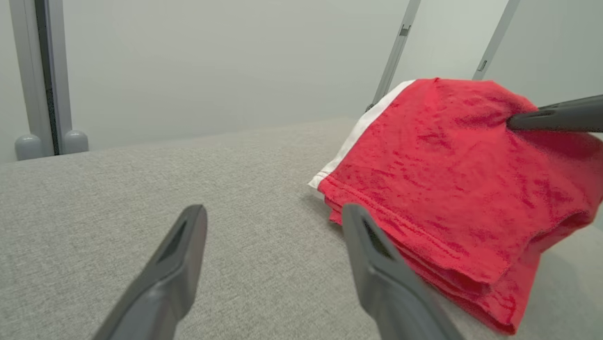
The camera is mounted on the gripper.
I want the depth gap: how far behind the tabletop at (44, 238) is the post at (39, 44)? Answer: 30.7 cm
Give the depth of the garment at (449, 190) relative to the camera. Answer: 25.2 cm
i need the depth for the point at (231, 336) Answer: 17.1 cm
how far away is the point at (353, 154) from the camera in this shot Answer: 28.9 cm
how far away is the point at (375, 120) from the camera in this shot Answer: 29.8 cm
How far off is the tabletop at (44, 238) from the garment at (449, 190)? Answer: 27.4 cm
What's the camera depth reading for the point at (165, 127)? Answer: 71.9 cm
